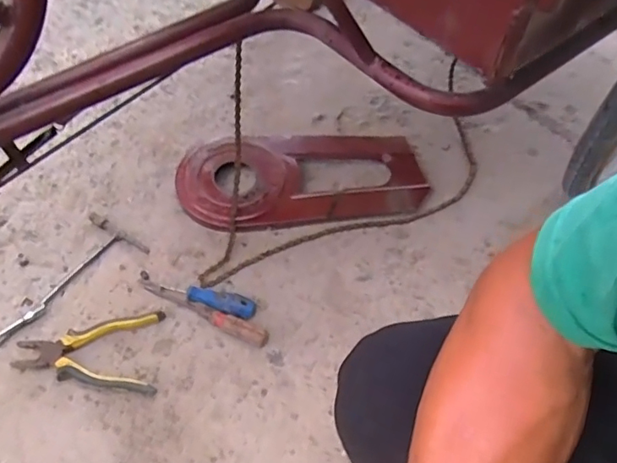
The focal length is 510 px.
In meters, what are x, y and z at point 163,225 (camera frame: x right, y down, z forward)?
(-0.235, -0.010, 0.831)

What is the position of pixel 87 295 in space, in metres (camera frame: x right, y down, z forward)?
(-0.324, 0.094, 0.750)

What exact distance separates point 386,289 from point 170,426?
360 millimetres

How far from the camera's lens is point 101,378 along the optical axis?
0.654m

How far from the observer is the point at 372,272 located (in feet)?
2.612

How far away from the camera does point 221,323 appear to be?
715 mm

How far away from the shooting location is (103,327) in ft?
2.292

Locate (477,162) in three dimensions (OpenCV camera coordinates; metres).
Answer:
(0.312, -0.127, 0.940)

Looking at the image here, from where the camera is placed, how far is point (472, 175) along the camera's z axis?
0.921 meters

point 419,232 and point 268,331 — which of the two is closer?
point 268,331

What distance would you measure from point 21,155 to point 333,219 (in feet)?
1.499

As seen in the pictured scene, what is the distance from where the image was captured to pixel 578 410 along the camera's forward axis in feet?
0.918

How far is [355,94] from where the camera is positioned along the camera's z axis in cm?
104.0

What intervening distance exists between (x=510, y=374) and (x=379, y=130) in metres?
0.784

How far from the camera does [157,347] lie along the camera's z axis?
71.0 centimetres

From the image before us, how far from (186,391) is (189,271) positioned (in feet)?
0.607

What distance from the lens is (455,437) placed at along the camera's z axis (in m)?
0.282

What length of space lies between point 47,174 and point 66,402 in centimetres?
41.5

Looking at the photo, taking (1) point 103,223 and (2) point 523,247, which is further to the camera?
(1) point 103,223

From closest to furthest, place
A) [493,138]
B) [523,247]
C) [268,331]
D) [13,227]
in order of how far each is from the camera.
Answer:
[523,247]
[268,331]
[13,227]
[493,138]

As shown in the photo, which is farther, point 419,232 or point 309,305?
point 419,232

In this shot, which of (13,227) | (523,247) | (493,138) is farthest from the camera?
(493,138)

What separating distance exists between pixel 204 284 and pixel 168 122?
0.382 m
